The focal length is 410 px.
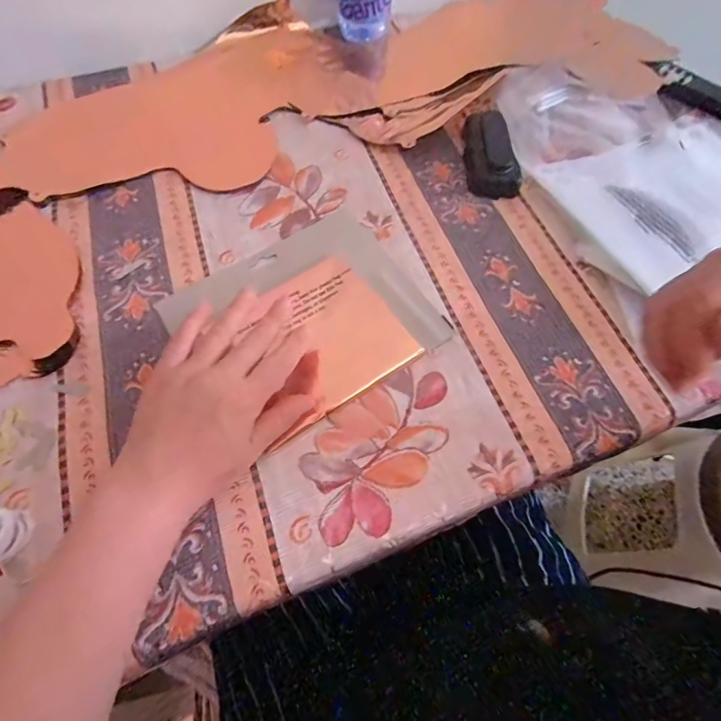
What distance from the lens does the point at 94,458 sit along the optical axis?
0.29 meters

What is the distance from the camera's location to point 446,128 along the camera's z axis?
448 mm

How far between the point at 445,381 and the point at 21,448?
1.039 ft

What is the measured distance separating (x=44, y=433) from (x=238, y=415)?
0.16 metres

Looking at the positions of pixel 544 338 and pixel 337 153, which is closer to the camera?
pixel 544 338

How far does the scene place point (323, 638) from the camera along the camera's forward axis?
440mm

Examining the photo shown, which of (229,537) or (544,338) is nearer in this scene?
(229,537)

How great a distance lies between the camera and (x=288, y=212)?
39.6cm

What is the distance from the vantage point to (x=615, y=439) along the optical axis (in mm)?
310

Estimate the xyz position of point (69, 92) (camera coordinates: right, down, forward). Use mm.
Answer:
(-331, -305, 466)

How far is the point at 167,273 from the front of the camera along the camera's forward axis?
36.1 centimetres

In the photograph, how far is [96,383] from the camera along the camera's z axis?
31.7cm

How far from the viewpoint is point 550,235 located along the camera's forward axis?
0.39m

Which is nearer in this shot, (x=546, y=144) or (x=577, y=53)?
(x=546, y=144)

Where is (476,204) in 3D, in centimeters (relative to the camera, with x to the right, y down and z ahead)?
(11.5, -15.4, 40.5)

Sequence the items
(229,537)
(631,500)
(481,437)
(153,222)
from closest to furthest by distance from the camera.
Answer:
(229,537) → (481,437) → (153,222) → (631,500)

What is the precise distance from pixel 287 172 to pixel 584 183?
0.30 meters

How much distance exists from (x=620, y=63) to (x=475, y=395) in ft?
1.51

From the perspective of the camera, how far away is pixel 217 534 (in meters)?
0.27

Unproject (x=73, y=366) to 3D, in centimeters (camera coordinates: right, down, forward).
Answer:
(-22.5, 0.5, 32.1)

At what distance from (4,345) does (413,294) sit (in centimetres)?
32.9

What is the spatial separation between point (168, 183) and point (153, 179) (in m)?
0.02

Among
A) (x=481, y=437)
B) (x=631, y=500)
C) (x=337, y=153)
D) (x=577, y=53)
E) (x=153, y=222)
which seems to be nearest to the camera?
(x=481, y=437)
